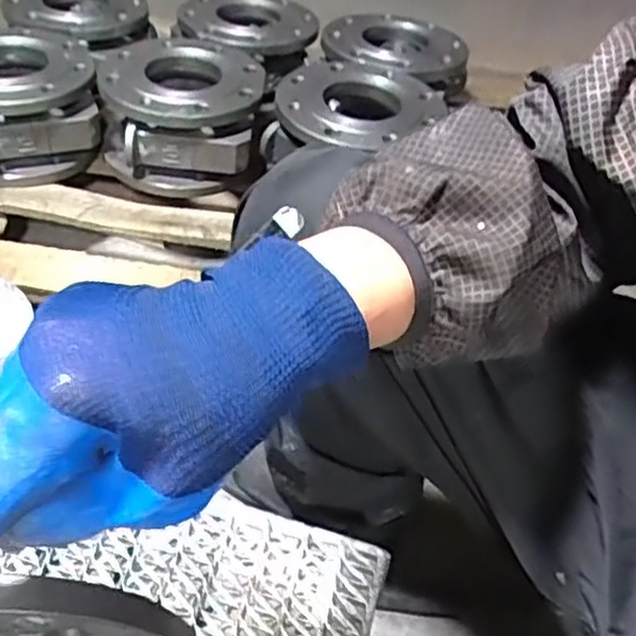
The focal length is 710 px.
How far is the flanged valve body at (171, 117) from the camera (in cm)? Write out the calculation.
Endpoints: (98, 90), (264, 90)
True size ≈ 22.9 cm
Apparent size = 264 - 98 = 166 px
Depth = focal length · true size / apparent size = 710 · 22.9 / 166 = 97.9 cm
